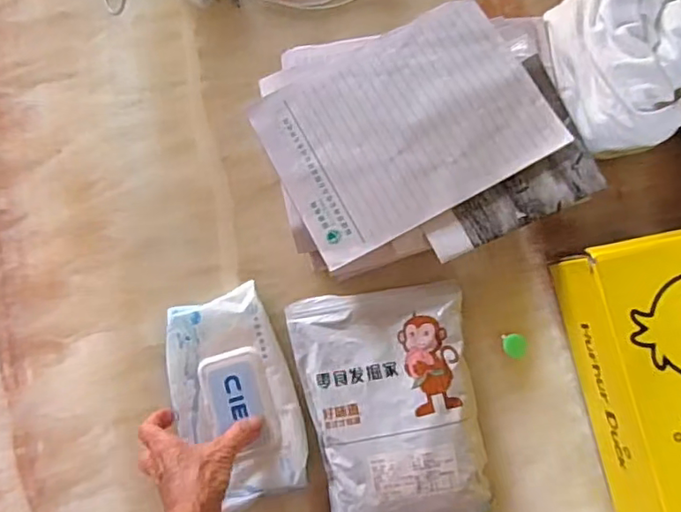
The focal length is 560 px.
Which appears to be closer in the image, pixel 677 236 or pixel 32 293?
pixel 677 236

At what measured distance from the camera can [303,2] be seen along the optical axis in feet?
1.941

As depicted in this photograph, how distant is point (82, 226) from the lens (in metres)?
0.578

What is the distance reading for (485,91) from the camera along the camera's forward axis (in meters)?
0.543

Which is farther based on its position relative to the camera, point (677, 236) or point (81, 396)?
point (81, 396)

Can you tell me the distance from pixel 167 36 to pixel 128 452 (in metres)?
0.436

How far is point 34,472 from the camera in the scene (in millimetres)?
562

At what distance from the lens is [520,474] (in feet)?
1.860

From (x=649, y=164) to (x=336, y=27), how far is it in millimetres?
352

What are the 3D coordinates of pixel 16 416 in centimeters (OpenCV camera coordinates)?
(-32.9, 16.1, 56.8)

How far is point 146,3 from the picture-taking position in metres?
0.586

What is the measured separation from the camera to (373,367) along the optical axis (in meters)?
0.551

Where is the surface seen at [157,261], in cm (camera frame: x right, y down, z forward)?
(-19.1, 0.5, 57.6)

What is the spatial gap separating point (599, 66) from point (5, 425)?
2.231 ft

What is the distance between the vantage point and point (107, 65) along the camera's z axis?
58.5 centimetres

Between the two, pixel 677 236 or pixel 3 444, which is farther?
pixel 3 444

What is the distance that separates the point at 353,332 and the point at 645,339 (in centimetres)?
24.9

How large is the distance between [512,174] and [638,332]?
0.169 meters

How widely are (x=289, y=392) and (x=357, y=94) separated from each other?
297 mm

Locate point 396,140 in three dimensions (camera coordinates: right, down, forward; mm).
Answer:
(54, -112, 538)

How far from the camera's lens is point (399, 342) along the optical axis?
55.5cm
